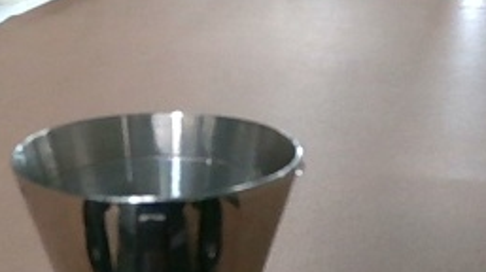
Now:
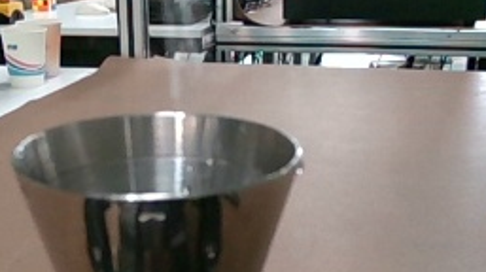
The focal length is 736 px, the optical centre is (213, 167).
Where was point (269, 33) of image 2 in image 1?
out of view
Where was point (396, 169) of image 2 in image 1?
[382, 78]
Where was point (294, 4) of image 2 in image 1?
out of view
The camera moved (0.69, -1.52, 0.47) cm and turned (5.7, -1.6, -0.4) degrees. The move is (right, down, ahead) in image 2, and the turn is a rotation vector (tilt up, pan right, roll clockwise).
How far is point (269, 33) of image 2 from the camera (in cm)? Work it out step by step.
In image 1: out of view, so can't triangulate
Depth: about 175.8 cm
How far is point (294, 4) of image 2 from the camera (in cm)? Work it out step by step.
In image 1: out of view, so can't triangulate
Depth: about 179.2 cm
